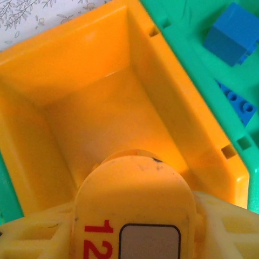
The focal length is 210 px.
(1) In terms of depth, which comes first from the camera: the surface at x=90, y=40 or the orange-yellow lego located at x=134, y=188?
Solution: the orange-yellow lego located at x=134, y=188
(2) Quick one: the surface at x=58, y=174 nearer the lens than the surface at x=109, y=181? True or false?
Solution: false
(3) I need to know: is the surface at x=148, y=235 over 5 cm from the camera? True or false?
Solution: true
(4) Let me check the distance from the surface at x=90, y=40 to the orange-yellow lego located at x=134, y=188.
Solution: 12.5 cm
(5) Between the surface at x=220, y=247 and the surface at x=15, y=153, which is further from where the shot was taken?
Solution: the surface at x=15, y=153
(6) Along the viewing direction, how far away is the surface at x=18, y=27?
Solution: 23.1 cm
